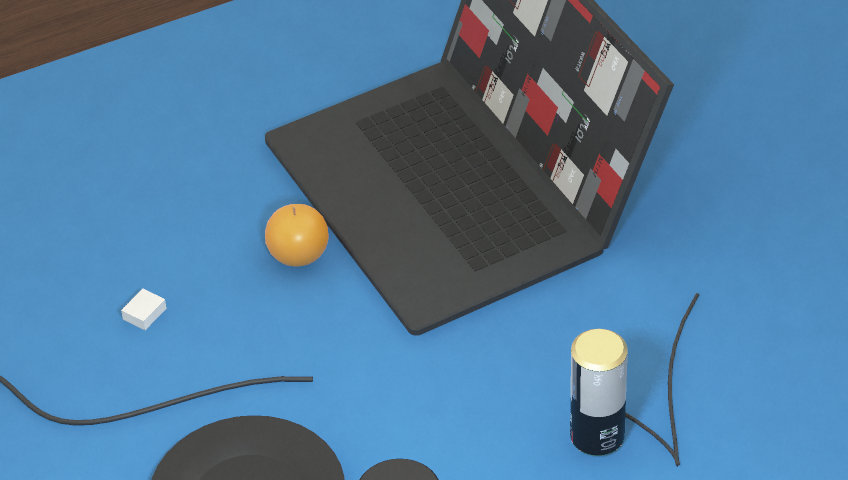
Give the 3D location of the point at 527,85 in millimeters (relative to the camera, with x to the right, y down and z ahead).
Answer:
(111, -166, 2664)

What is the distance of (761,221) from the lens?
8.598 ft

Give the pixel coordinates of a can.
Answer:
[598,391]

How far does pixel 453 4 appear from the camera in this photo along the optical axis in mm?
2881

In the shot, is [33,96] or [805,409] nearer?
[805,409]

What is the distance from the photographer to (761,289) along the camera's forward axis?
2.55 m

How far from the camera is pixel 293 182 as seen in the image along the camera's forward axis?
2686 mm

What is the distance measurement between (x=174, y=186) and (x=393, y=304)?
1.008 ft

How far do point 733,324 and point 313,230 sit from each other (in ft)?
1.45

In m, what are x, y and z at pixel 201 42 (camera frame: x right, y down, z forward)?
(-0.256, -0.227, 2.851)

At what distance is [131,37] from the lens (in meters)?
2.86

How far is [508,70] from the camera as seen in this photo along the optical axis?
8.824 feet

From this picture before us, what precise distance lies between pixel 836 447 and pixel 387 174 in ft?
1.91

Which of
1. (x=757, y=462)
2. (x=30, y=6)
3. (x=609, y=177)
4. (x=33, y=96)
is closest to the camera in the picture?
(x=757, y=462)

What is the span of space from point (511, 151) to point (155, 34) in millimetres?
463

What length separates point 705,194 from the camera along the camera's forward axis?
2.65 m

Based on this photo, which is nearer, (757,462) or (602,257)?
(757,462)

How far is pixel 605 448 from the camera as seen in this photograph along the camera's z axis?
94.35 inches
